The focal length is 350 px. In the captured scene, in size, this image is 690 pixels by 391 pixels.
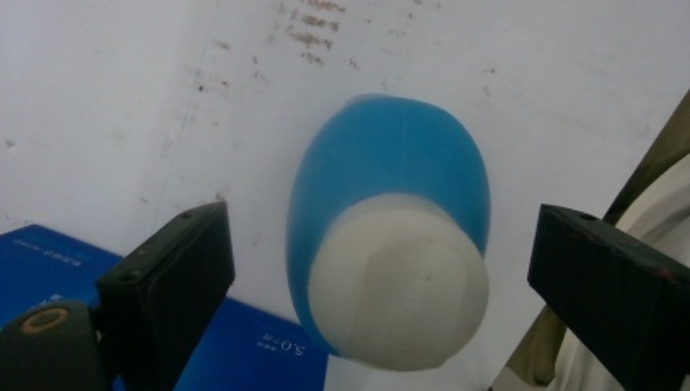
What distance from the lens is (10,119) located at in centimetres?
24.8

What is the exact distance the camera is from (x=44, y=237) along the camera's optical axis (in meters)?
0.26

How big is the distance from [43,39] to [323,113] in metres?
0.19

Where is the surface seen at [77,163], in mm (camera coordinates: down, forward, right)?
(-24, 254, -194)

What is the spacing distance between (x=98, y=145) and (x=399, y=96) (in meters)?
0.21

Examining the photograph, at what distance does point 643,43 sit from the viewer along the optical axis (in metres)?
0.22

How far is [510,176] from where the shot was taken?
0.24 metres

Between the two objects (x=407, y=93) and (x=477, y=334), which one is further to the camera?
(x=477, y=334)

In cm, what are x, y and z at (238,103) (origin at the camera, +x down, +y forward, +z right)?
(-6.3, 23.9, -7.2)

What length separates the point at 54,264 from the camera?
9.31 inches

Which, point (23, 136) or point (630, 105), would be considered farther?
point (23, 136)

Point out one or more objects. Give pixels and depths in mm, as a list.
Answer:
- white cap (399, 282): 53 mm

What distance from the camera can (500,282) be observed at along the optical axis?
26.5 cm

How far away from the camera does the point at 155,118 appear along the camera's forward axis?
244mm

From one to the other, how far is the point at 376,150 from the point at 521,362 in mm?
418

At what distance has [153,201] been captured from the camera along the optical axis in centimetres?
25.9

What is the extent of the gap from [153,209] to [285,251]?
0.335 ft

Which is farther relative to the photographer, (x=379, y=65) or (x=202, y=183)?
(x=202, y=183)
